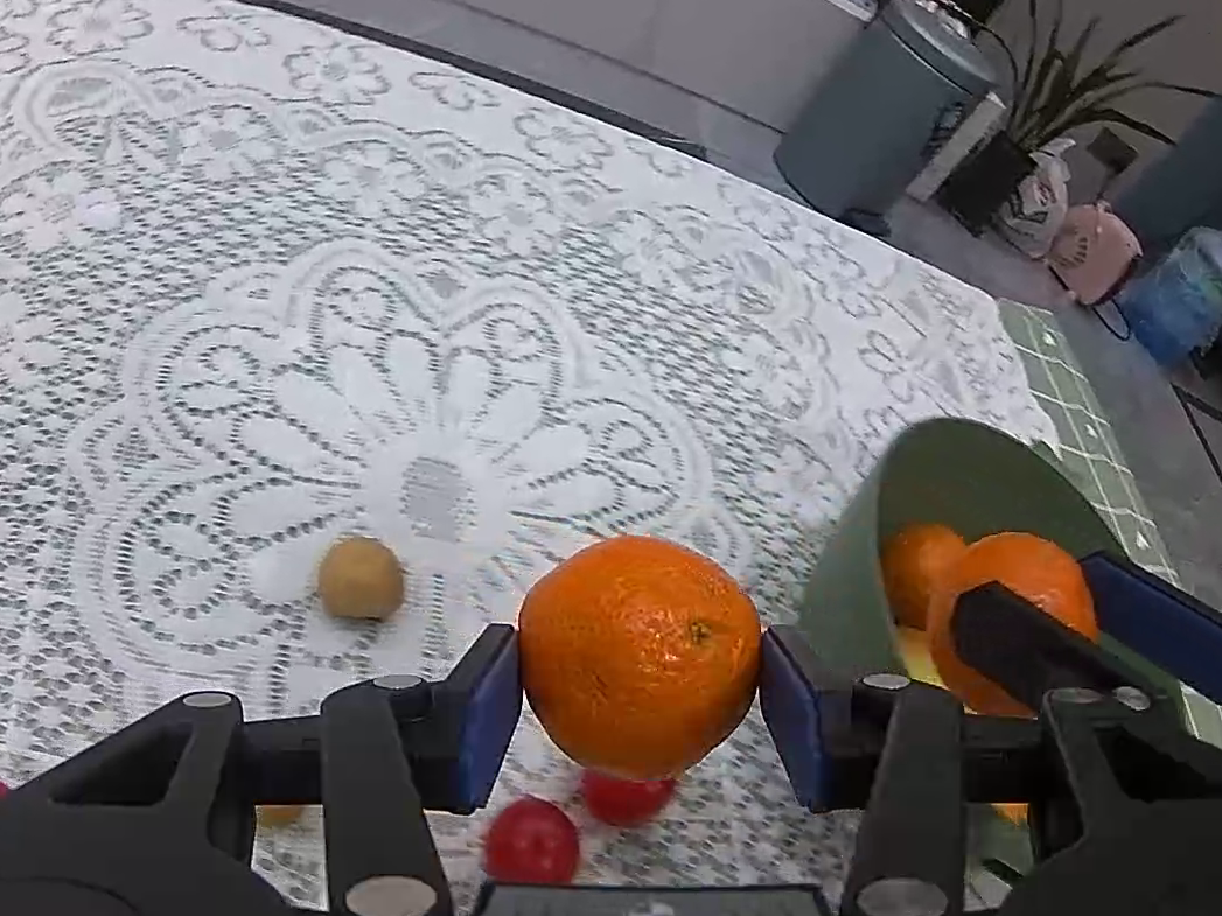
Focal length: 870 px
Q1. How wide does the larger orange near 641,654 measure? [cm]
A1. 4.2 cm

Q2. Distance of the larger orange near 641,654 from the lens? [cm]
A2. 13.6 cm

